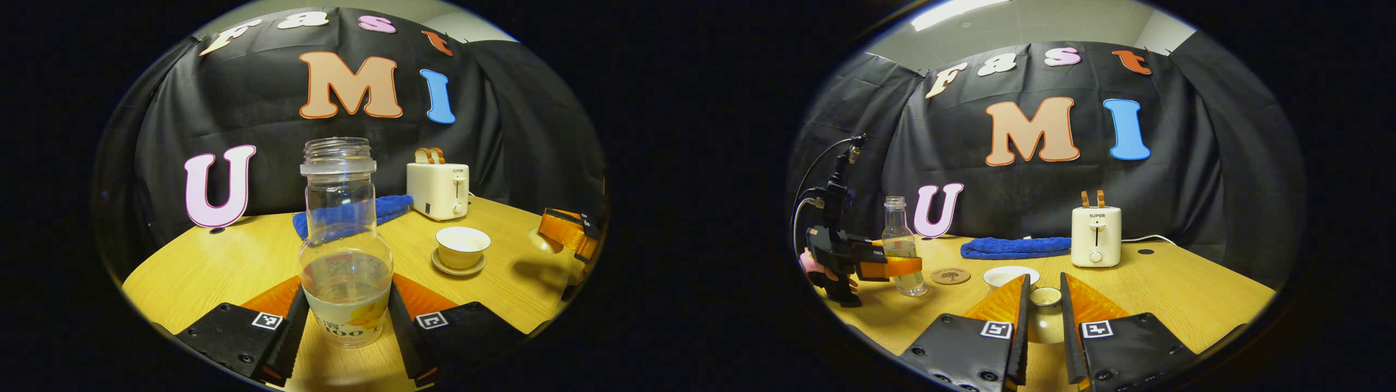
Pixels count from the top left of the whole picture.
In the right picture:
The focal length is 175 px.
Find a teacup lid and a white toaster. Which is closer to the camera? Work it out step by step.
Teacup lid: pixel (1045, 297), depth ≈ 11.2 cm
White toaster: pixel (1095, 236), depth ≈ 40.2 cm
Compare the depths: 11.2 < 40.2
Closer to the camera: teacup lid
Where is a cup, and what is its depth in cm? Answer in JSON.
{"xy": [1010, 275], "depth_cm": 26.3}
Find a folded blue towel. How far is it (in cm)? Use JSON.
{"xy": [1015, 246], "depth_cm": 52.8}
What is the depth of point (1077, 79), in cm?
67.0
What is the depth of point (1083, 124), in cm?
65.8
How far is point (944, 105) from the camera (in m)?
0.787
